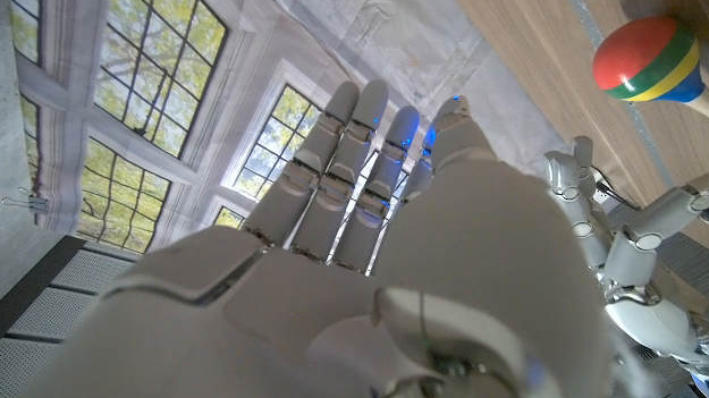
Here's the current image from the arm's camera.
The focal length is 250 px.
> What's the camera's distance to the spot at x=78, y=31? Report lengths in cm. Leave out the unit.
43.5
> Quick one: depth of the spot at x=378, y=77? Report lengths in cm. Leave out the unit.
52.1
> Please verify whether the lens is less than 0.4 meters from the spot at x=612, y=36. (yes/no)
yes
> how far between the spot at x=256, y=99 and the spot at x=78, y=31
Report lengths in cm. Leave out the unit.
28.2
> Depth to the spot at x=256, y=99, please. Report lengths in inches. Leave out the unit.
20.1
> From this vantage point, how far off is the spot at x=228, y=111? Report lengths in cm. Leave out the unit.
51.7
